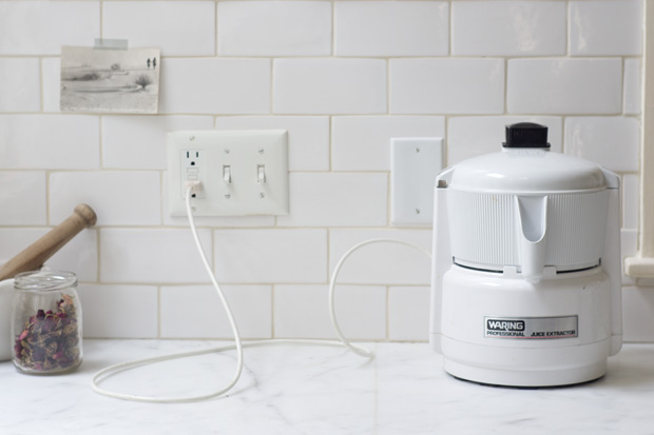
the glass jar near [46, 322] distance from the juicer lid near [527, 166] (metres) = 0.61
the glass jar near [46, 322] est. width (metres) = 0.09
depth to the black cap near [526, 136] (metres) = 1.49
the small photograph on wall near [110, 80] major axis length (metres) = 0.13
